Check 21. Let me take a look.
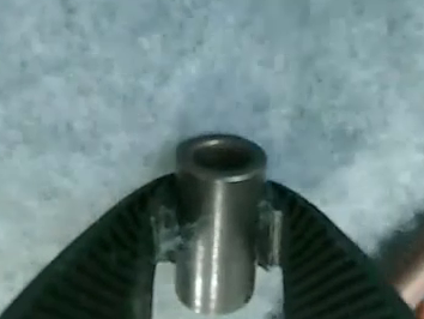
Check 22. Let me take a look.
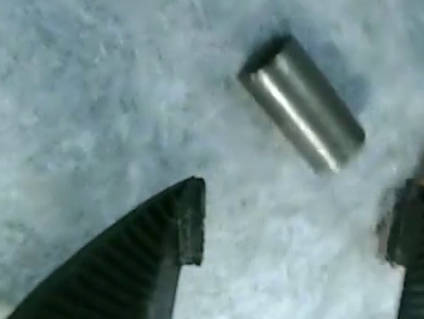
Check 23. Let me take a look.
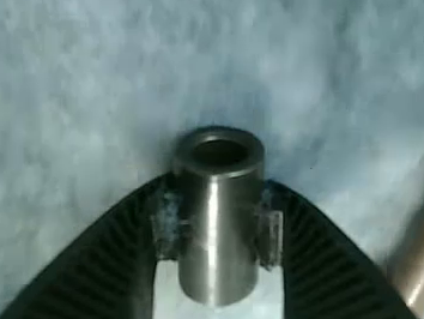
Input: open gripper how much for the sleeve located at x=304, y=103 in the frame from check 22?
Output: 1.7 cm
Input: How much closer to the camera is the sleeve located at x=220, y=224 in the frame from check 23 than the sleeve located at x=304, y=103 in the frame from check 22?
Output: 2.3 cm
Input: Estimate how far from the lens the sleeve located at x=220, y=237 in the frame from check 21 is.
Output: 10.6 cm
